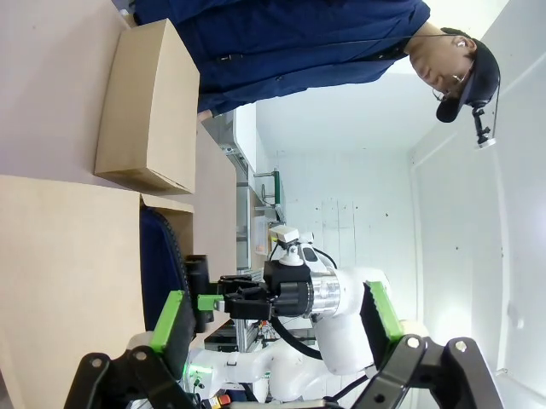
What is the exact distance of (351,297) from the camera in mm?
506

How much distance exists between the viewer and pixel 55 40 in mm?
257

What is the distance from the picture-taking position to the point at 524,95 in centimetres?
153.8

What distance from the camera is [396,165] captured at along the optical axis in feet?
12.562

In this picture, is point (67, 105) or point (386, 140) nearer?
point (67, 105)

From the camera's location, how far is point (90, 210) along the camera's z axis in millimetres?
269

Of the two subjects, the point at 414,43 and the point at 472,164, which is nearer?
the point at 414,43

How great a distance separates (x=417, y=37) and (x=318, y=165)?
3375mm

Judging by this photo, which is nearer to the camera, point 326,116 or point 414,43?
point 414,43

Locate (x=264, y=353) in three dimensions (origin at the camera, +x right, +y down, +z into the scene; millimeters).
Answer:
(-27, 490, 974)

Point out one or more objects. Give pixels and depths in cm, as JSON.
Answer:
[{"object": "box", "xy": [68, 273], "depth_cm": 23.7}]

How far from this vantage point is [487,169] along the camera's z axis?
2.103m

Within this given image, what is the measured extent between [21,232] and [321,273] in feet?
1.404

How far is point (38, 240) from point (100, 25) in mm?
321

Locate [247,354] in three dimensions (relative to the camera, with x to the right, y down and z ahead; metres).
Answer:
(-0.086, 0.503, 0.983)

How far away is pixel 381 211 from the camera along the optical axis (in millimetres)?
3709

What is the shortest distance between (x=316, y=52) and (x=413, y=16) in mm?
224

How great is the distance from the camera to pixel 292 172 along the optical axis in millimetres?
3901
